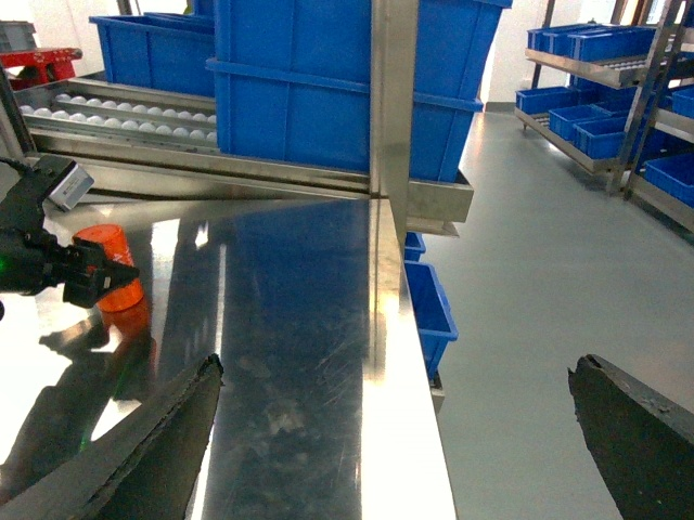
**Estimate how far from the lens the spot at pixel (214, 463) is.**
around 311 mm

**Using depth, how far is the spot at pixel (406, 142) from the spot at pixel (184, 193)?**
around 392 mm

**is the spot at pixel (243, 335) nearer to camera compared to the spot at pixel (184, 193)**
yep

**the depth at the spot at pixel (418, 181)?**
around 809 mm

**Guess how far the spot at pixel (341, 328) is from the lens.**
around 445 mm

